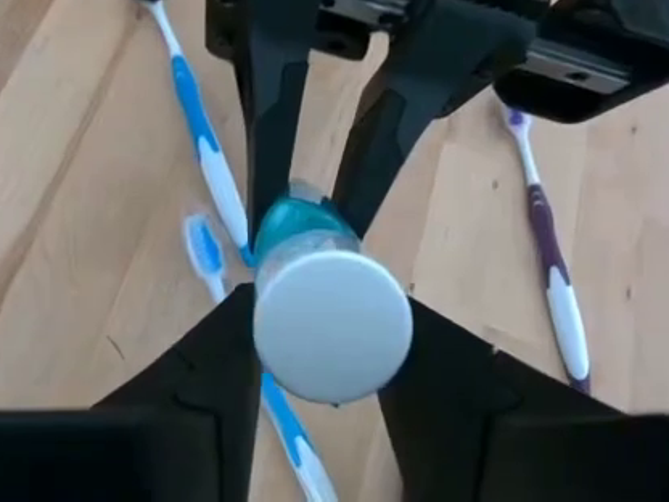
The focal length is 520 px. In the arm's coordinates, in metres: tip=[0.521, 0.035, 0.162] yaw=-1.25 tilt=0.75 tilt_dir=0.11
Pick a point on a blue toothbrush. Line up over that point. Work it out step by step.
Blue toothbrush: at (201, 243)
Spot straight below the gripper: (225, 366)
Offset right in the picture ≈ -0.014 m
Offset up in the picture ≈ 0.057 m
Picture right, in the arm's axes = (cos(yaw), sin(yaw)) = (cos(-1.25), sin(-1.25)) = (0.315, -0.949)
Picture up, in the arm's axes = (-sin(yaw), cos(yaw)) = (0.949, 0.315)
Move = offset right × picture right + offset up × picture up = -0.014 × (0.315, -0.949) + 0.057 × (0.949, 0.315) = (0.050, 0.031) m
Goal = tip + move = (0.521, 0.035) + (0.050, 0.031) = (0.571, 0.066) m
Distance to move = √(0.050² + 0.031²) = 0.059 m
Already lined up (within 0.02 m)? 0.059 ≥ 0.02, so no
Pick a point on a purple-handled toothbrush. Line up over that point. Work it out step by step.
Purple-handled toothbrush: at (566, 317)
Spot straight below the gripper: (225, 366)
Offset right in the picture ≈ 0.187 m
Offset up in the picture ≈ 0.028 m
Picture right, in the arm's axes = (cos(yaw), sin(yaw)) = (cos(-1.25), sin(-1.25)) = (0.315, -0.949)
Picture up, in the arm's axes = (-sin(yaw), cos(yaw)) = (0.949, 0.315)
Move = offset right × picture right + offset up × picture up = 0.187 × (0.315, -0.949) + 0.028 × (0.949, 0.315) = (0.085, -0.169) m
Goal = tip + move = (0.521, 0.035) + (0.085, -0.169) = (0.606, -0.134) m
Distance to move = √(0.085² + (-0.169)²) = 0.189 m
Already lined up (within 0.02 m)? 0.189 ≥ 0.02, so no
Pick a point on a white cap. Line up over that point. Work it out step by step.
White cap: at (333, 327)
Spot straight below the gripper: (225, 366)
Offset right in the picture ≈ -0.008 m (measured parallel to the ground, though from here the point appears right of the landing spot)
Offset up in the picture ≈ -0.011 m (measured parallel to the ground, though from here the point appears above the landing spot)
Picture right, in the arm's axes = (cos(yaw), sin(yaw)) = (cos(-1.25), sin(-1.25)) = (0.315, -0.949)
Picture up, in the arm's axes = (-sin(yaw), cos(yaw)) = (0.949, 0.315)
Move = offset right × picture right + offset up × picture up = -0.008 × (0.315, -0.949) + (-0.011) × (0.949, 0.315) = (-0.013, 0.004) m
Goal = tip + move = (0.521, 0.035) + (-0.013, 0.004) = (0.508, 0.039) m
Distance to move = √((-0.013)² + 0.004²) = 0.014 m
Already lined up (within 0.02 m)? 0.014 < 0.02, so yes
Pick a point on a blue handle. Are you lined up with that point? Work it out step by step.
Blue handle: at (187, 90)
Spot straight below the gripper: (225, 366)
Offset right in the picture ≈ -0.027 m
Offset up in the picture ≈ 0.138 m
Picture right, in the arm's axes = (cos(yaw), sin(yaw)) = (cos(-1.25), sin(-1.25)) = (0.315, -0.949)
Picture up, in the arm's axes = (-sin(yaw), cos(yaw)) = (0.949, 0.315)
Move = offset right × picture right + offset up × picture up = -0.027 × (0.315, -0.949) + 0.138 × (0.949, 0.315) = (0.122, 0.069) m
Goal = tip + move = (0.521, 0.035) + (0.122, 0.069) = (0.643, 0.104) m
Distance to move = √(0.122² + 0.069²) = 0.140 m
Lined up (within 0.02 m)? 0.140 ≥ 0.02, so no
